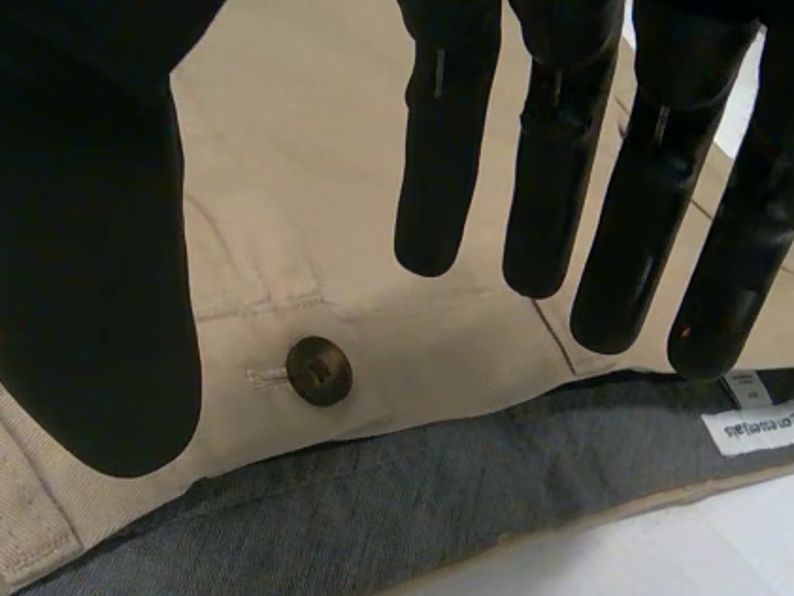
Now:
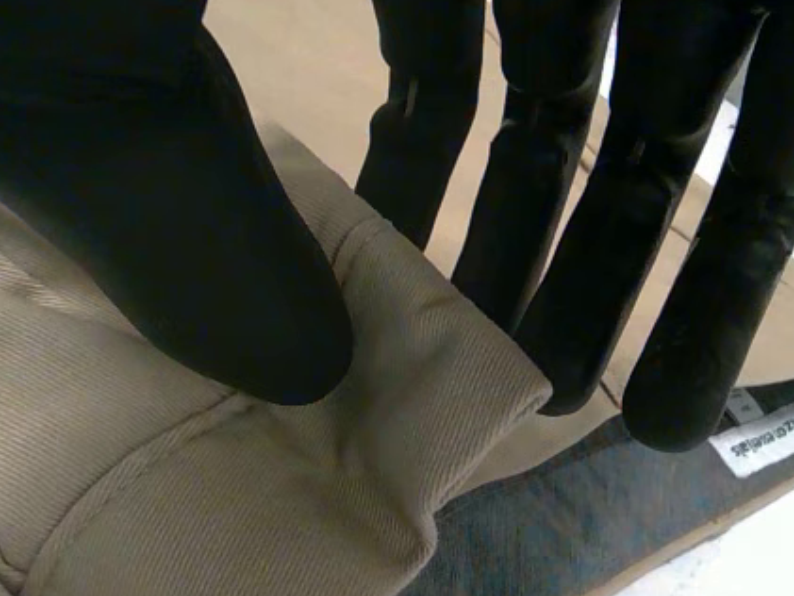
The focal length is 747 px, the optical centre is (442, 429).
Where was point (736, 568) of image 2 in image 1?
[702, 520]
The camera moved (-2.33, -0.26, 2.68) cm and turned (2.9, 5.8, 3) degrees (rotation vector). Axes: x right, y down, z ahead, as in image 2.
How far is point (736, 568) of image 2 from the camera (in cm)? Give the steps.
Same point in image 1: (702, 520)
Lens distortion: small
Corrected for the turn = (702, 520) rotated by (-2.9, -5.8, -3) degrees = (627, 544)
Disparity in x = 627 - 736 = -109 px
Pixels from centre = 627 - 442 = 185 px
Depth = (focal length * move right - pixels from centre * move ahead) / disparity = (747 * (-2.33) - 185 * 2.68) / (-109) = (-1740.51 - 495.8) / (-109) = -2236.31 / (-109) = 20.5 cm
